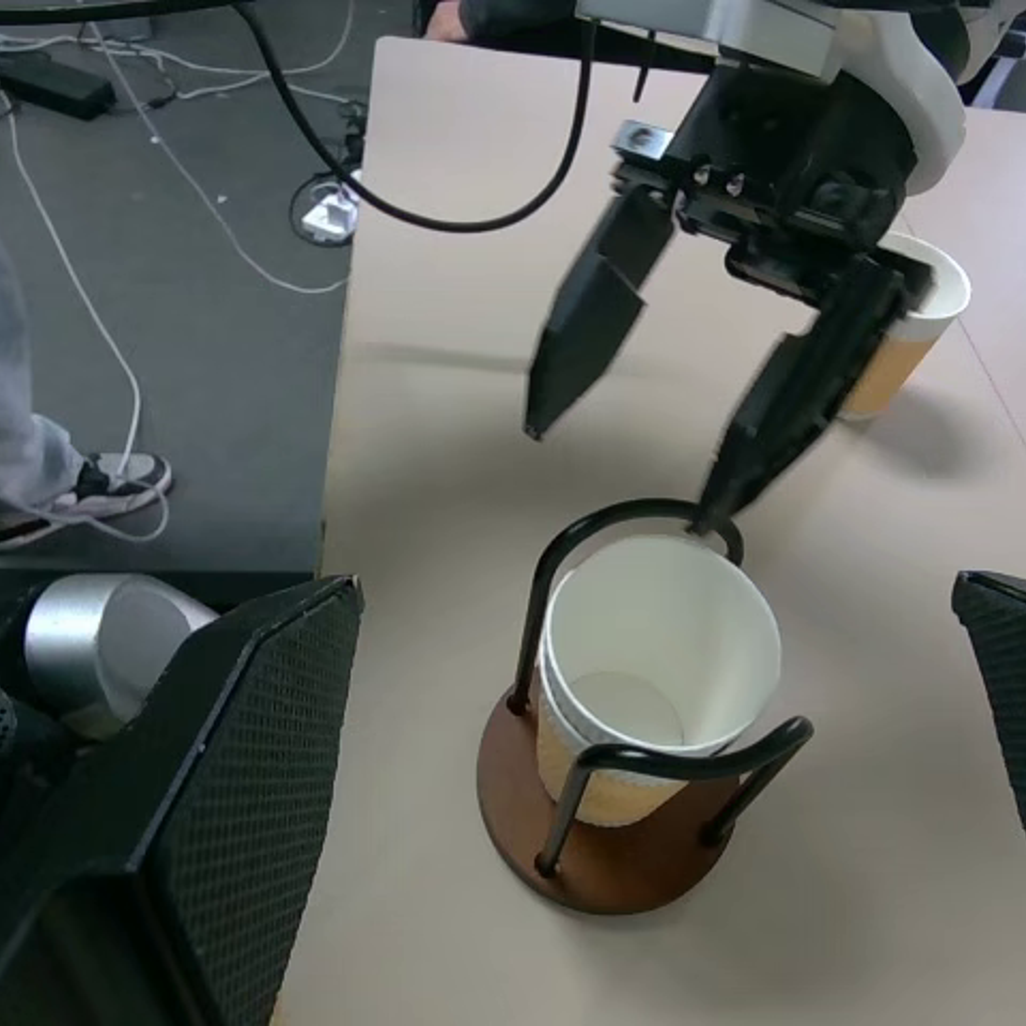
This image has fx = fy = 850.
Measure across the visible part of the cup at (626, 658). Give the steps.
Real size ≈ 7.2 cm
Edge pixels: (538, 683), (773, 617)
Size in the image = √((773 - 538)² + (683 - 617)²) = 244 px
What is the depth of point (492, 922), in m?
0.286
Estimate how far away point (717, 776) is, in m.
0.213
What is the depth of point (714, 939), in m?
0.291
